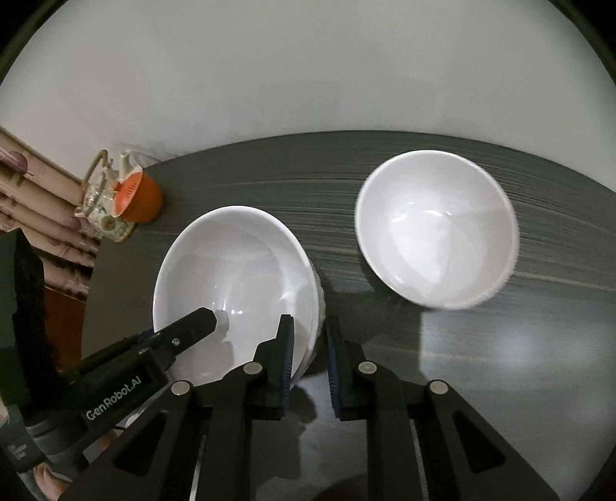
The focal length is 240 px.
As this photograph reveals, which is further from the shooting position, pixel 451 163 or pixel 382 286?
pixel 382 286

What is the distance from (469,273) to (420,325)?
55 mm

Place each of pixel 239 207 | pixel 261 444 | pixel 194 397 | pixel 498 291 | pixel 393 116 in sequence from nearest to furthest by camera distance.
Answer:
pixel 194 397
pixel 239 207
pixel 498 291
pixel 261 444
pixel 393 116

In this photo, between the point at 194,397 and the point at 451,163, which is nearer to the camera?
the point at 194,397

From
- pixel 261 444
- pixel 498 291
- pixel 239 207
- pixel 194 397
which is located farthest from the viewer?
pixel 261 444

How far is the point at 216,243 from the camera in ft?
0.46

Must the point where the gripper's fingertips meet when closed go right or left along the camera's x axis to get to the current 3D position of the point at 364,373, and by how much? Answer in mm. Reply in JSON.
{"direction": "right", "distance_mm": 18}

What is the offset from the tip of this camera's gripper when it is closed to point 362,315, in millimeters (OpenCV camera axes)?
(44, 8, 54)

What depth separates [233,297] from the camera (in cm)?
15.8

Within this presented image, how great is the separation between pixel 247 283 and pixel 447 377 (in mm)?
167

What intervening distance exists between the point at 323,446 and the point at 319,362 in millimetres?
79

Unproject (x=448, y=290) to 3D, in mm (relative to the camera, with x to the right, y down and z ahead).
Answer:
(102, 22, 148)

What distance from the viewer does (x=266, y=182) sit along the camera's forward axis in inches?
10.22

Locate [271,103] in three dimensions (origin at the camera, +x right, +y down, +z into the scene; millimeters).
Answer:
(-41, -180, 231)

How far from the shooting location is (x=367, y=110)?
0.21 metres

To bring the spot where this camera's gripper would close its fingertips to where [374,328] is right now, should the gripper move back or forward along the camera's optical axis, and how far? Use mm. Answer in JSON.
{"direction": "forward", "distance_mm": 47}

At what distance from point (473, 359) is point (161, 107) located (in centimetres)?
46.3

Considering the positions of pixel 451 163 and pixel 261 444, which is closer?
pixel 451 163

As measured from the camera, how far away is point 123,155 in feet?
0.90

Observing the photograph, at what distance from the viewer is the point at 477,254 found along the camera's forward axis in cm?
14.4

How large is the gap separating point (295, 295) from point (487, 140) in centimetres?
26.2

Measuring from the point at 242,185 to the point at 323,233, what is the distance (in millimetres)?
127

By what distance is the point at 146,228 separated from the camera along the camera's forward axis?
1.070 feet

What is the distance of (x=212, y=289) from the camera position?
15.4 centimetres

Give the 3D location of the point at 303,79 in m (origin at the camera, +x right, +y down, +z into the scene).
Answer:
(-0.003, -0.182, 0.192)

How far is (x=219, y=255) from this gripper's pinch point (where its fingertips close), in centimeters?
7.1

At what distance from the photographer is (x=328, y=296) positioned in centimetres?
19.7
